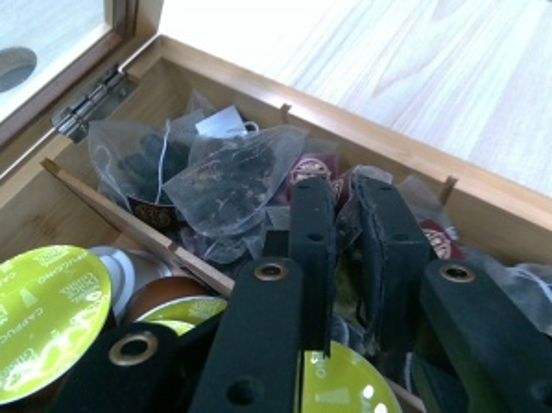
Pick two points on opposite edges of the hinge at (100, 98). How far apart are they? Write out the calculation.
Physical size: about 3.6 cm
Opposite edges: (63, 133), (124, 77)
Apparent size = sqrt((124 - 63)^2 + (133 - 77)^2) = 83 px
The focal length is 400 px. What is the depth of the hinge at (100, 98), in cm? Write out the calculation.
Depth = focal length * physical size / apparent size = 400 * 3.6 / 83 = 17.3 cm
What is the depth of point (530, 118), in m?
0.24
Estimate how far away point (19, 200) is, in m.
0.15
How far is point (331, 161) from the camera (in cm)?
16.2
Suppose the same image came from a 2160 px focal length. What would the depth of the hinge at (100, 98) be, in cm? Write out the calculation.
Depth = focal length * physical size / apparent size = 2160 * 3.6 / 83 = 93.7 cm
